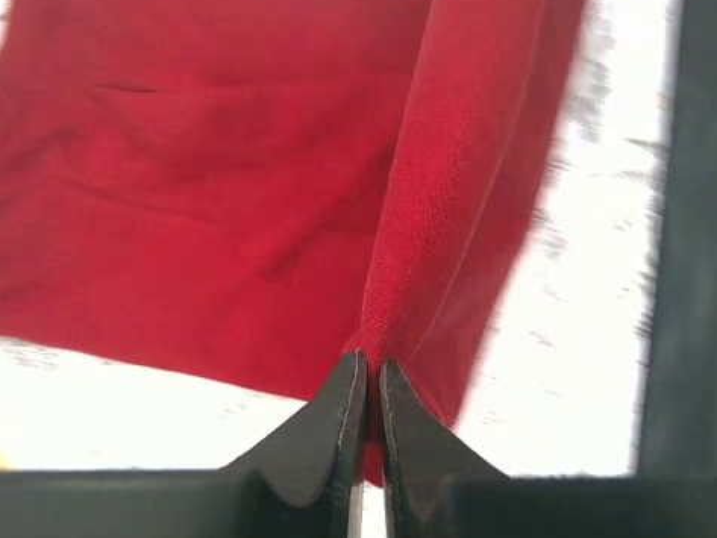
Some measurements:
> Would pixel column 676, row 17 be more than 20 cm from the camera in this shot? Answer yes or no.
Yes.
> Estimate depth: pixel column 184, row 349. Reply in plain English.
The camera is 30.1 cm from pixel column 184, row 349.
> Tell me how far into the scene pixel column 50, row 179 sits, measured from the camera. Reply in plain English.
Approximately 30.0 cm.
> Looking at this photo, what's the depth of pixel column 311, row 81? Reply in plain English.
Pixel column 311, row 81 sits about 31.1 cm away.
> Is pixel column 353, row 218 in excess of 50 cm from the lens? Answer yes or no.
No.
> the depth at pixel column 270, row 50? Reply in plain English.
Depth: 31.2 cm.
